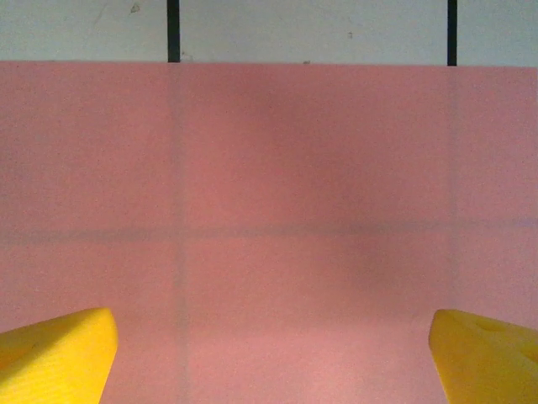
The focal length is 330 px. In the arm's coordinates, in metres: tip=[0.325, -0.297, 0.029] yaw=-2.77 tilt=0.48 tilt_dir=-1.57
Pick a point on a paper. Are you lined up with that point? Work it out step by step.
Paper: at (277, 186)
Going straight down, the gripper lands at: (260, 301)
Gap right in the image: about 0.006 m
Gap up in the image: about 0.040 m
Image right, in the arm's axes = (cos(yaw), sin(yaw)) = (cos(-2.77), sin(-2.77)) = (-0.932, -0.363)
Image up, in the arm's axes = (-sin(yaw), cos(yaw)) = (0.363, -0.932)
Move = gap right * image right + gap up * image up = 0.006 * (-0.932, -0.363) + 0.040 * (0.363, -0.932) = (0.009, -0.039) m
New position = tip + move = (0.325, -0.297) + (0.009, -0.039) = (0.334, -0.336) m
Distance to move = sqrt(0.009^2 + (-0.039)^2) = 0.040 m
Lined up (within 0.02 m)? 0.040 >= 0.02, so no
